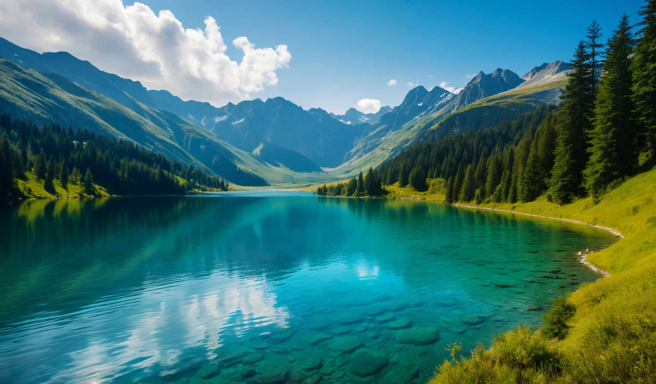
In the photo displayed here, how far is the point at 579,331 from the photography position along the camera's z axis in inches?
508

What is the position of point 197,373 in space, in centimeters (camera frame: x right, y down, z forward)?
(-682, 951, 1483)

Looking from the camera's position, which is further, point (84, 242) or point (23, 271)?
point (84, 242)

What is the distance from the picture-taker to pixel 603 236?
1778 inches

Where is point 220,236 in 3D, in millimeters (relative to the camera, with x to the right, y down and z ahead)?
(-22050, 9262, 58406)

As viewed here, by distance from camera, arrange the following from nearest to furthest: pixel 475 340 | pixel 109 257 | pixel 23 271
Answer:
pixel 475 340 → pixel 23 271 → pixel 109 257

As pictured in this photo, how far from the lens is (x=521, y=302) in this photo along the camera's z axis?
23.1 meters

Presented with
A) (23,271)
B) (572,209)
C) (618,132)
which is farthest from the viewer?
(572,209)

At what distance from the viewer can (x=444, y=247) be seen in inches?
1850

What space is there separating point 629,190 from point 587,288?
159 feet

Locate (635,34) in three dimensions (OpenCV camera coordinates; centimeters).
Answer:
(6152, -3152, 5681)

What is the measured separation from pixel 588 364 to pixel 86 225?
284 feet

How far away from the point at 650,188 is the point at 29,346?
243 feet

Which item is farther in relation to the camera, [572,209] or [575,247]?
[572,209]

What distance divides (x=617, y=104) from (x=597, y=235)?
30.3 m

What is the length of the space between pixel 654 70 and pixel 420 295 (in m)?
64.8

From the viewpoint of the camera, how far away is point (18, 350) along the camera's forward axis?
1727 cm

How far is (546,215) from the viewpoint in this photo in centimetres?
7800

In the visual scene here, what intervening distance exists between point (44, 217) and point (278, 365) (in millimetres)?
93511

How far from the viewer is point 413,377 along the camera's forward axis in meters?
14.2

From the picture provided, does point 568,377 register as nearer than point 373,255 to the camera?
Yes

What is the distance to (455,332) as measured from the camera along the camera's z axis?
742 inches

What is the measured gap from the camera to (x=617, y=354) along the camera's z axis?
9.07 meters
